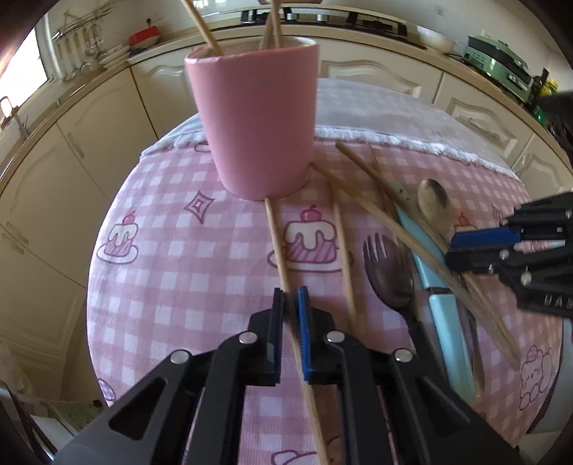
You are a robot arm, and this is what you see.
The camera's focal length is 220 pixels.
**Out of the surface at (x=236, y=65) and the surface at (x=121, y=297), which is closer in? Tell me briefly.**
The surface at (x=236, y=65) is nearer the lens.

**How far does the surface at (x=271, y=166) lie from the point of view of this shot in millimetres? Tell me briefly.**
The surface at (x=271, y=166) sits about 140 millimeters away.

**What's the distance between the surface at (x=121, y=297) and the surface at (x=240, y=331) in millimetres? Tell me briefly.**
Somewhere around 96 millimeters.

**Can you tell how far the surface at (x=240, y=331) is from the camera in millimetres? Tell me briefly.**
Estimated at 118 millimeters.

**How far off is the surface at (x=268, y=237) from whoever took this picture in millimetres? Tell me briefly.**
149 millimeters or so.

**How much is the distance from the surface at (x=268, y=237) to the surface at (x=271, y=166) in millimetres? Tell me briefly.**
Straight line: 48 millimeters.

**What's the distance between the surface at (x=392, y=177) and the surface at (x=427, y=271) in millimetres? Tell me briefly.**
It's about 94 millimeters.

**Is the camera closer to the surface at (x=427, y=271) than to the surface at (x=392, y=177)?**
yes

